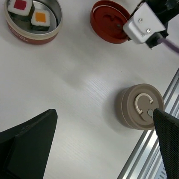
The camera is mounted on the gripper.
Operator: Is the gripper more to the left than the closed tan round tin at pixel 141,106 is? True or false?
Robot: true
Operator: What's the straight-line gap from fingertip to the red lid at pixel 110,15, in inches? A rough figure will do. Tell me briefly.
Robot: About 14 inches straight-line.
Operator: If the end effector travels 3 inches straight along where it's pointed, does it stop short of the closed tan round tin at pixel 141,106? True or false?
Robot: true
